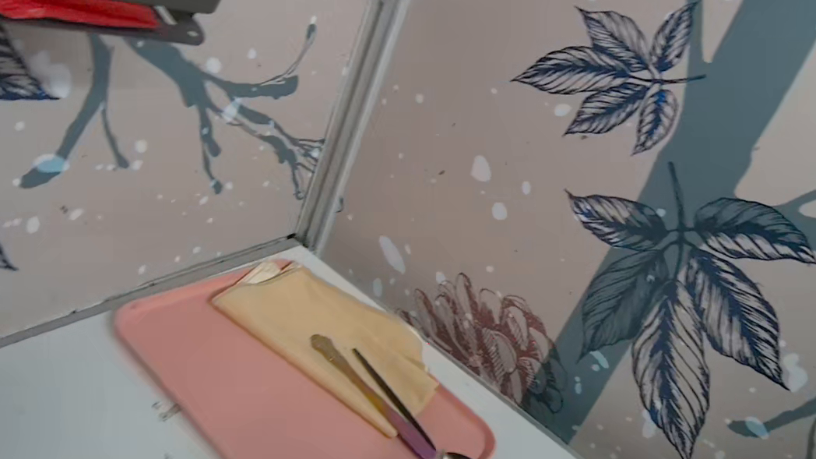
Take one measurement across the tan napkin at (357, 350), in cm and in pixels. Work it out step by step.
Physical span: about 28.4 cm
Endpoints: (252, 271), (427, 402)
Span in the image = sqrt((427 - 252)^2 + (402 - 271)^2) = 219 px
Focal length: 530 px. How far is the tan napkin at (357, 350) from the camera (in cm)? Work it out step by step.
Distance = focal length * physical span / span in the image = 530 * 28.4 / 219 = 68.7 cm
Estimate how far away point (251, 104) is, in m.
0.669
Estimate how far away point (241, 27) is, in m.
0.597
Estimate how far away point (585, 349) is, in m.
0.731
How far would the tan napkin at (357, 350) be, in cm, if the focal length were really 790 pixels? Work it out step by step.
Distance = focal length * physical span / span in the image = 790 * 28.4 / 219 = 102.4 cm
